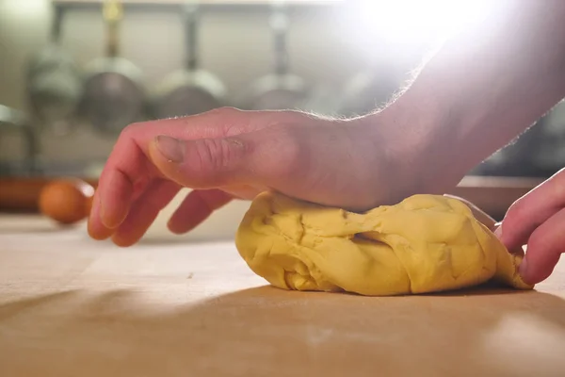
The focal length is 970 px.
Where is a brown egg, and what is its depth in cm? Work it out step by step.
Position in the image: (66, 200)
Edge pixels: (39, 204), (91, 197)
Size in the image = √((91 − 39)² + (204 − 197)²) = 52 px
Physical size ≈ 5.8 cm
Distance from the camera = focal length × physical size ÷ size in the image = 970 × 5.8 ÷ 52 = 108.2 cm
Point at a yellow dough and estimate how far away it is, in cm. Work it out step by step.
Position in the image: (374, 246)
Edge pixels: (235, 240), (521, 254)
Size in the image = √((521 − 235)² + (254 − 240)²) = 286 px
Physical size ≈ 16.0 cm
Distance from the camera = focal length × physical size ÷ size in the image = 970 × 16.0 ÷ 286 = 54.3 cm
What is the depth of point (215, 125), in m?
0.588
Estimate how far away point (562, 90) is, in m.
0.595
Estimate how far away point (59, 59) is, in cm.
154.1
